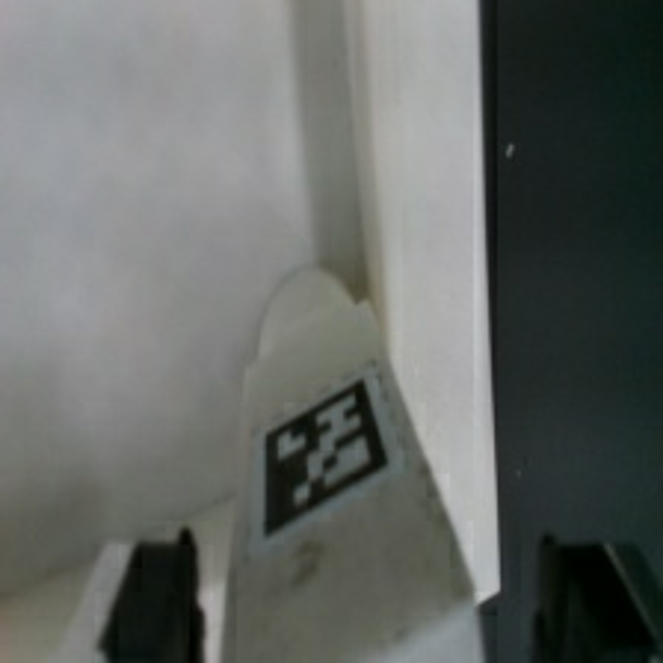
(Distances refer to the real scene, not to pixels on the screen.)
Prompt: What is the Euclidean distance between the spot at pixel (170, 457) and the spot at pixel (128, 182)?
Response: approx. 0.048 meters

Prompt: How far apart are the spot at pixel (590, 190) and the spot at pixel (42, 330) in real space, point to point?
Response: approx. 0.168 meters

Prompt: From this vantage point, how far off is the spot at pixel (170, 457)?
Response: approx. 0.144 meters

